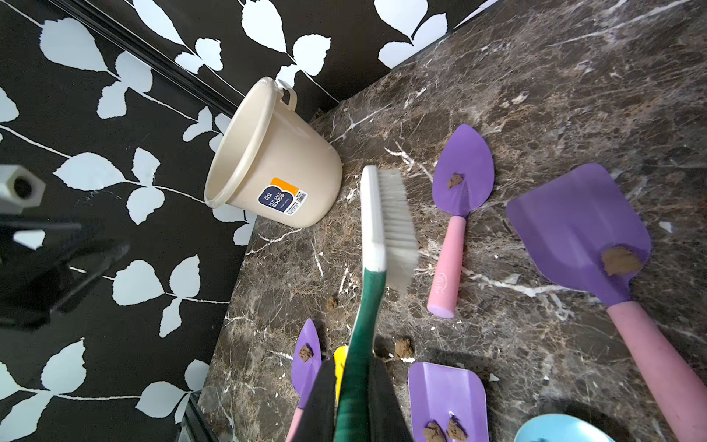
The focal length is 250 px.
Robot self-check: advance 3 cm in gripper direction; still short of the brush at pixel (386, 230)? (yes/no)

Yes.

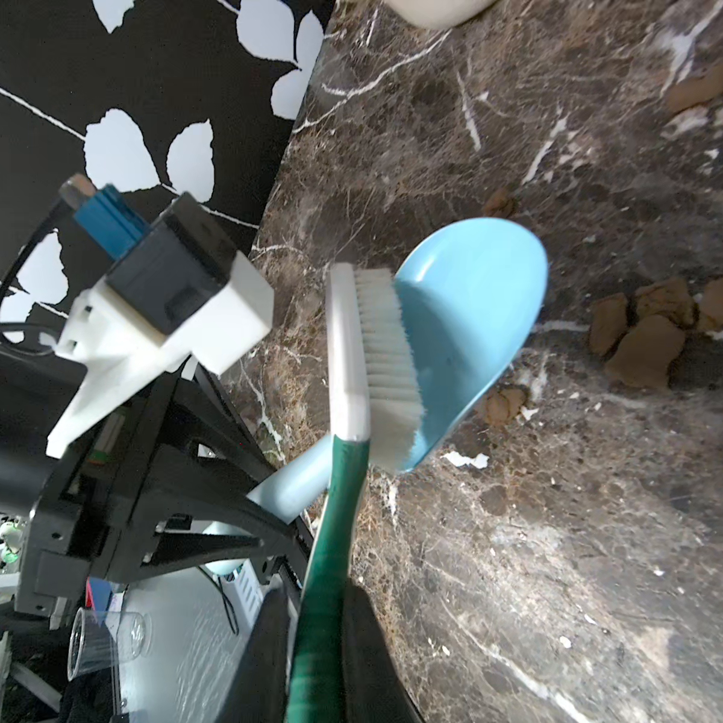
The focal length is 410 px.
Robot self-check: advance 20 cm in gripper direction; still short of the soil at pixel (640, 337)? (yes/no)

No.

